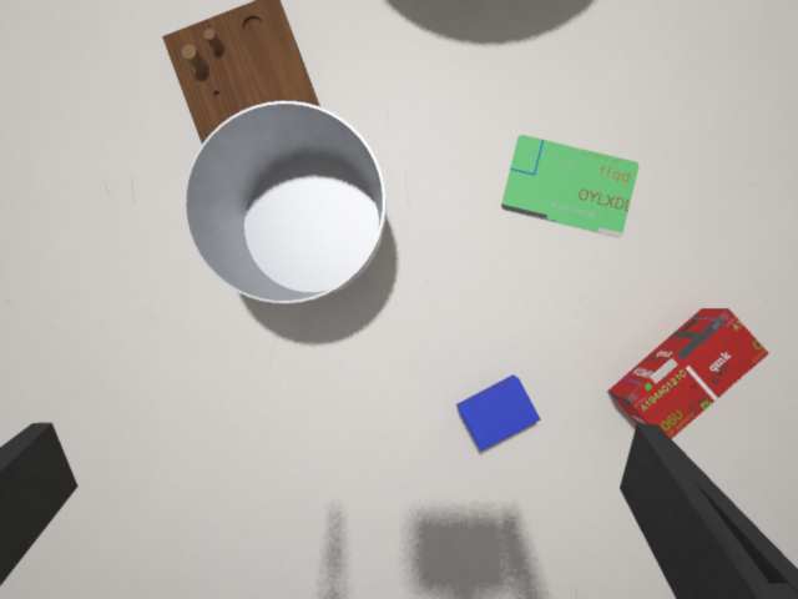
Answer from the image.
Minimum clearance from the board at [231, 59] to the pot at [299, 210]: 1.1 cm
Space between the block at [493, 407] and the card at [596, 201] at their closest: 10.9 cm
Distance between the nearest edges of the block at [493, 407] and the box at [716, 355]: 5.3 cm
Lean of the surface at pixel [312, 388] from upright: 90 deg
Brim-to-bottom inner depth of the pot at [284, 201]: 7.1 cm
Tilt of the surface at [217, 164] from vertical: 3 deg
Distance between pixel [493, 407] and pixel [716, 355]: 14.3 cm
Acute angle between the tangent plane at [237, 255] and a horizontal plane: 82 deg
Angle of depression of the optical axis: 89 deg
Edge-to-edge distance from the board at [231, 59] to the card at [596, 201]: 13.1 cm
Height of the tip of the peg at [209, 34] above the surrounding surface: 1.6 cm
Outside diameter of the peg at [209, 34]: 0.7 cm
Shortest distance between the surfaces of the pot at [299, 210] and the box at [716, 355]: 18.1 cm
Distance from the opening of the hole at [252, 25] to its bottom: 0.3 cm
